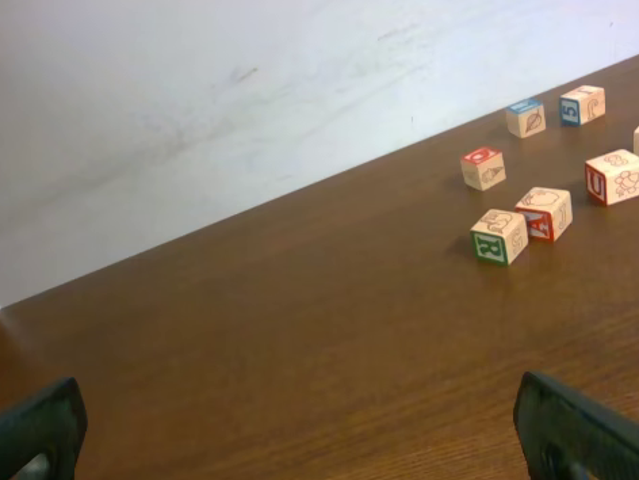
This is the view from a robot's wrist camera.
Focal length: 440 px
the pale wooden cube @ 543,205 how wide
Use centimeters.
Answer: Close to 4.3 cm.
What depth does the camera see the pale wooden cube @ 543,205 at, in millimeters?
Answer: The pale wooden cube @ 543,205 sits about 341 mm away.
